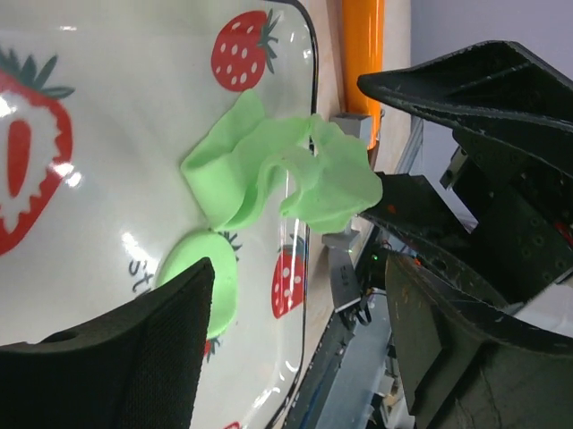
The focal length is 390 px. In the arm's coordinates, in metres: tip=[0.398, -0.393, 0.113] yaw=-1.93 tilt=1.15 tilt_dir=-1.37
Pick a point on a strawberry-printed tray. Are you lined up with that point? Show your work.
Strawberry-printed tray: pixel (76, 91)
Where the gripper would land if it went straight down: (146, 224)
Gap right in the picture ≈ -0.024 m
Gap up in the picture ≈ 0.062 m
Picture right, in the arm's axes = (cos(yaw), sin(yaw)) = (cos(-1.93), sin(-1.93)) = (-0.352, -0.936)
Picture up, in the arm's axes = (-sin(yaw), cos(yaw)) = (0.936, -0.352)
Move = gap right × picture right + gap up × picture up = -0.024 × (-0.352, -0.936) + 0.062 × (0.936, -0.352) = (0.066, 0.001) m
New position = tip + move = (0.398, -0.393) + (0.066, 0.001) = (0.464, -0.392) m
Distance to move = √(0.066² + 0.001²) = 0.066 m
Lined up (within 0.02 m)? 0.066 ≥ 0.02, so no
